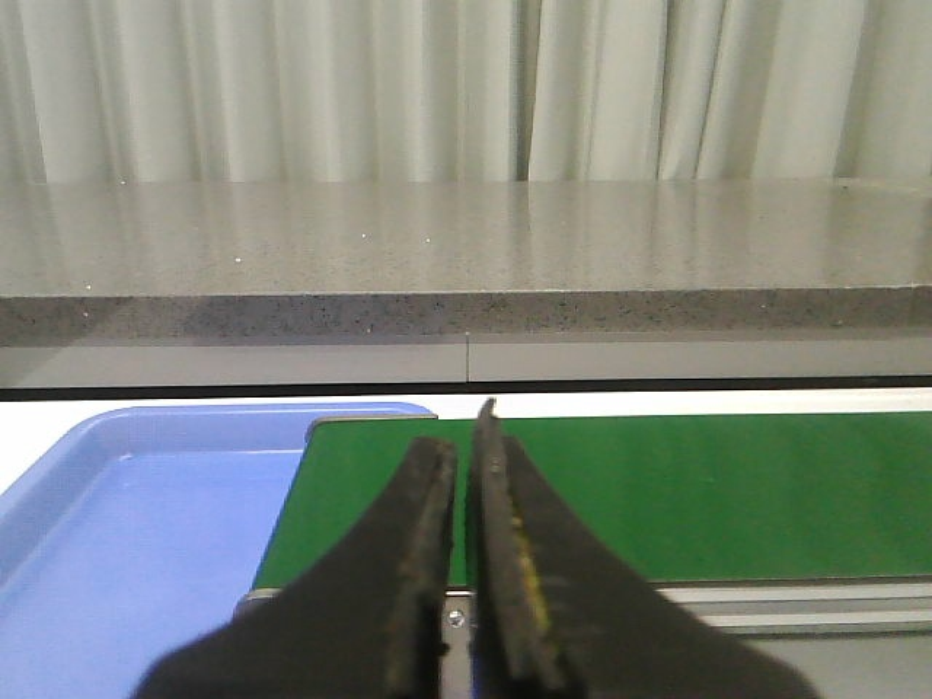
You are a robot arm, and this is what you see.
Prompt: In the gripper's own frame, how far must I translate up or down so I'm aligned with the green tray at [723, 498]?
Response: In the tool frame, the vertical correction needed to align with the green tray at [723, 498] is 0.137 m down.

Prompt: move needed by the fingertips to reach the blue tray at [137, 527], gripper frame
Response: The blue tray at [137, 527] is 0.200 m left, 0.206 m down and 0.281 m forward.

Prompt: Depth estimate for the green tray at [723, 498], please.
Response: It's 0.358 m away.

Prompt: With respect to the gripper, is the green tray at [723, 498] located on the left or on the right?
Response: Right, judging by the image.

